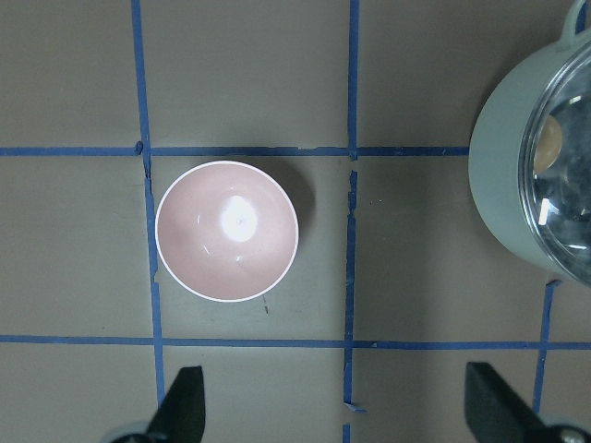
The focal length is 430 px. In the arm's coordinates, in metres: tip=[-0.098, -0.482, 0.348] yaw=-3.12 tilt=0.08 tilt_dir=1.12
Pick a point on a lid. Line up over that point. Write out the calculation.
Lid: pixel (555, 161)
Going straight down, the gripper lands at: (318, 219)
Error right in the image ≈ 0.244 m
Error up in the image ≈ 0.067 m
Image right, in the arm's axes = (cos(yaw), sin(yaw)) = (cos(-3.12), sin(-3.12)) = (-1.000, -0.022)
Image up, in the arm's axes = (-sin(yaw), cos(yaw)) = (0.022, -1.000)
Move = error right * image right + error up * image up = 0.244 * (-1.000, -0.022) + 0.067 * (0.022, -1.000) = (-0.243, -0.072) m
Target = tip + move = (-0.098, -0.482) + (-0.243, -0.072) = (-0.341, -0.554) m
Distance to move = sqrt((-0.243)^2 + (-0.072)^2) = 0.253 m
Lined up already (within 0.02 m)? 0.253 >= 0.02, so no
